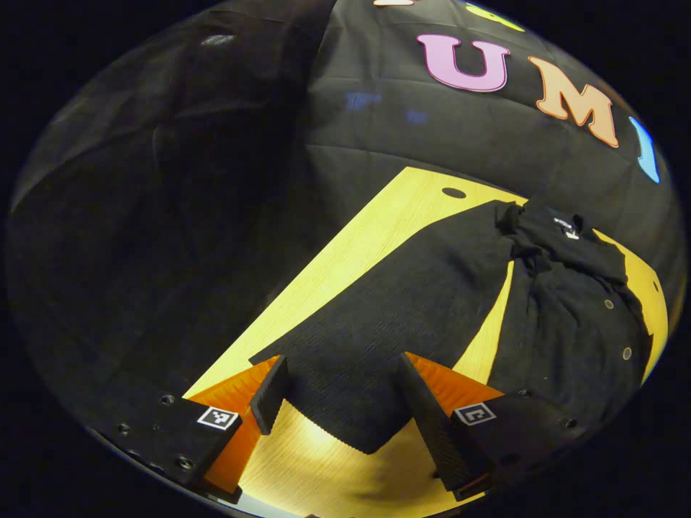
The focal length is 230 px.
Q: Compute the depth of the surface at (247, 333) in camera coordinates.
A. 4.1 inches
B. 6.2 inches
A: B.
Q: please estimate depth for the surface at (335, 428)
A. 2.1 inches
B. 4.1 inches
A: B.
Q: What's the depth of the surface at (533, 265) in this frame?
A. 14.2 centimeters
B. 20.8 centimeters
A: B.
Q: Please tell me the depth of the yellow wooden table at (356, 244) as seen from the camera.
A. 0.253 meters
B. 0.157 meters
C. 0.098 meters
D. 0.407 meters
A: A.
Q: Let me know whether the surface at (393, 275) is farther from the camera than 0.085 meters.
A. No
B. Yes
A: B.
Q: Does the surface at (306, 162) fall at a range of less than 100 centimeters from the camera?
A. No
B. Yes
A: B.
